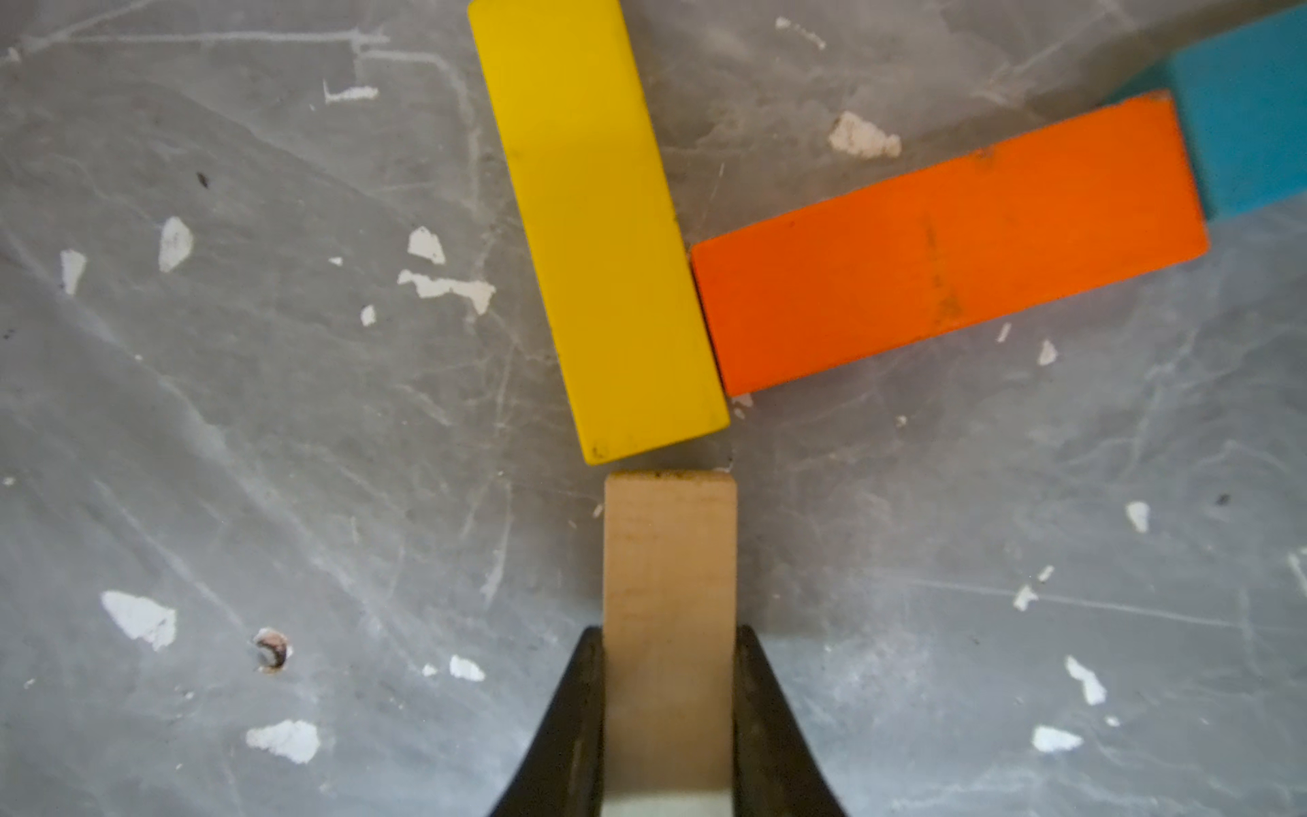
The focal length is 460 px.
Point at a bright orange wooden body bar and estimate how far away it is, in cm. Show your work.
Location: (1069, 208)
Endpoints: (925, 168), (972, 323)
Size in the image = √((972 - 925)² + (323 - 168)²) = 162 px
Physical size ≈ 2.8 cm
Depth = focal length · physical size / size in the image = 460 · 2.8 / 162 = 8.0 cm
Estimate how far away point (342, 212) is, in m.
0.110
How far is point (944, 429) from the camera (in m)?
0.099
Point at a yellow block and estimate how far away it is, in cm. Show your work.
Location: (637, 361)
Endpoints: (526, 234), (670, 196)
Size in the image = √((670 - 526)² + (234 - 196)²) = 149 px
Physical size ≈ 2.9 cm
Depth = focal length · physical size / size in the image = 460 · 2.9 / 149 = 9.0 cm
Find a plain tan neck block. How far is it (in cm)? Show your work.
Location: (669, 512)
Endpoints: (603, 635), (734, 637)
Size in the image = √((734 - 603)² + (637 - 635)²) = 131 px
Physical size ≈ 2.4 cm
Depth = focal length · physical size / size in the image = 460 · 2.4 / 131 = 8.4 cm
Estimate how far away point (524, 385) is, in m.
0.107
